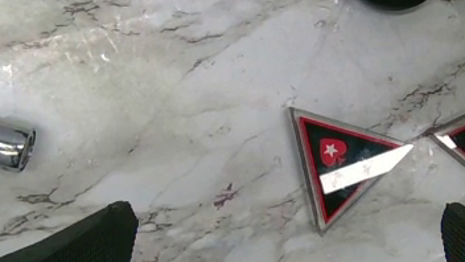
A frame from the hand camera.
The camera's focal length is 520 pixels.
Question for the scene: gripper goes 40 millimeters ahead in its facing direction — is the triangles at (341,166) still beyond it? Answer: Yes
